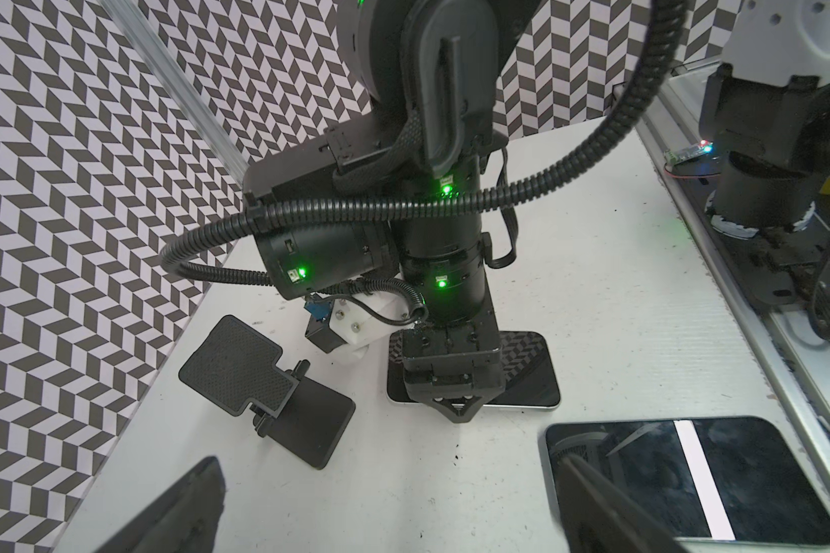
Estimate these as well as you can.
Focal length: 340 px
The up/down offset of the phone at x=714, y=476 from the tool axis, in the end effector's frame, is 12.4 cm down.
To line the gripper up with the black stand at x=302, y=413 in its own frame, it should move 8.0 cm to the left and 20.2 cm down.
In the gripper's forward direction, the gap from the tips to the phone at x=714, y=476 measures 7.9 cm.
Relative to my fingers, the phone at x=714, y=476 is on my right.
